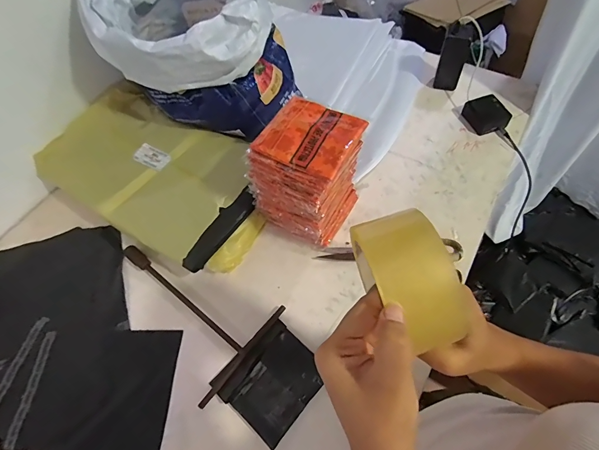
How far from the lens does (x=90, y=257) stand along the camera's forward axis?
66.9 cm

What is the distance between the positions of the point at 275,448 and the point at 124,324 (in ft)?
1.031

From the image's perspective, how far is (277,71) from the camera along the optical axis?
2.227ft

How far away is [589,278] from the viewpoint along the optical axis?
84.0 cm

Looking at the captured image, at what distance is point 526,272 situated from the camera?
900 mm

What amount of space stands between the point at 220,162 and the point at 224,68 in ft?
0.545

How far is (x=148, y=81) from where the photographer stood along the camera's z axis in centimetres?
58.7

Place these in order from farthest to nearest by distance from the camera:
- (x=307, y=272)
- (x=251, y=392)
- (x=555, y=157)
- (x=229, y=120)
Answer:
(x=555, y=157) → (x=229, y=120) → (x=307, y=272) → (x=251, y=392)

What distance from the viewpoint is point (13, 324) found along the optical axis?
24.34 inches

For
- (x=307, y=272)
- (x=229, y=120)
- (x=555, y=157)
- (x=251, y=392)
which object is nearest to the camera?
(x=251, y=392)

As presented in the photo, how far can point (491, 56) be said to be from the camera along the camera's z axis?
4.196 feet

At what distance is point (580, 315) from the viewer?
84.2 cm

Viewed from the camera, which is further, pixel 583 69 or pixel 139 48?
pixel 583 69

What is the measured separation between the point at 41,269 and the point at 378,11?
4.460 ft

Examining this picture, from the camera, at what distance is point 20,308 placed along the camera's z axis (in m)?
0.630

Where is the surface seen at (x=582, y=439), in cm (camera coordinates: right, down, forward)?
(17.7, 13.4, 19.9)

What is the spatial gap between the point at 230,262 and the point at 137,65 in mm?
346

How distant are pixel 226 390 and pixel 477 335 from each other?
1.291 feet

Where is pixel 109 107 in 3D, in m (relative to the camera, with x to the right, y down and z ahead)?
(-0.376, -0.235, 0.723)

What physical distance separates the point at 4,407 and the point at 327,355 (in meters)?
0.605

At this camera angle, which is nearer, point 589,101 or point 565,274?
point 589,101

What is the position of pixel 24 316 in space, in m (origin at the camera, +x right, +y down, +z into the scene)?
(-0.459, 0.154, 0.624)

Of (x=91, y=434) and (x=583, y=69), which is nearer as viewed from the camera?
(x=91, y=434)
